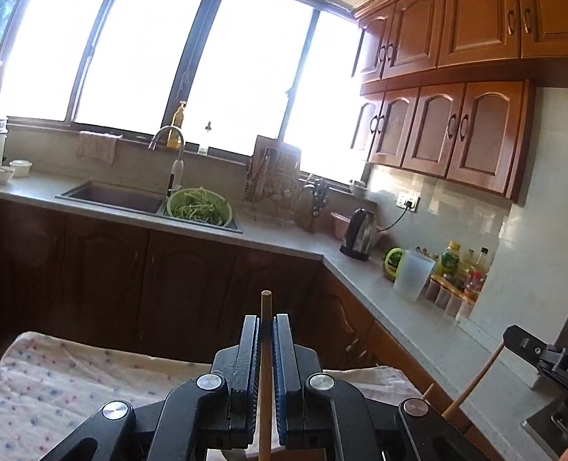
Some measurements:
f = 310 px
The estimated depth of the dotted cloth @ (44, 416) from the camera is 25.7 cm.
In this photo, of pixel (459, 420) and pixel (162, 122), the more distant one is pixel (162, 122).
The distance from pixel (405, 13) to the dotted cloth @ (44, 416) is 191.2 cm.
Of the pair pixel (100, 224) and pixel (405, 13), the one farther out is pixel (405, 13).
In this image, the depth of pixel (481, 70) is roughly 81.5 cm.
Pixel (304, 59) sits 174.7 cm from the camera.
